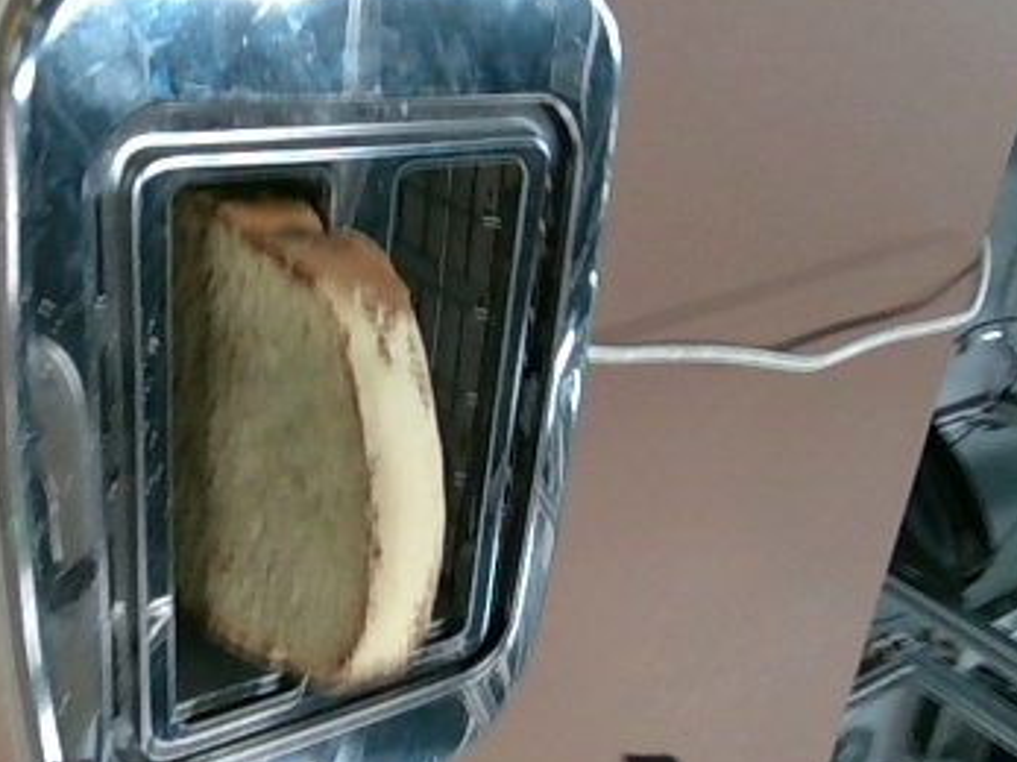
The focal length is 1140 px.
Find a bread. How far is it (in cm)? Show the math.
Position in the image: (309, 435)
Opposite edges: (309, 203), (309, 684)
Size in the image = 684 - 203 = 481 px
Actual size ≈ 10.4 cm
Depth = focal length * actual size / size in the image = 1140 * 10.4 / 481 = 24.6 cm
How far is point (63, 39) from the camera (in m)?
0.197
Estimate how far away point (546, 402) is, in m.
0.302
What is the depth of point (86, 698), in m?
0.253
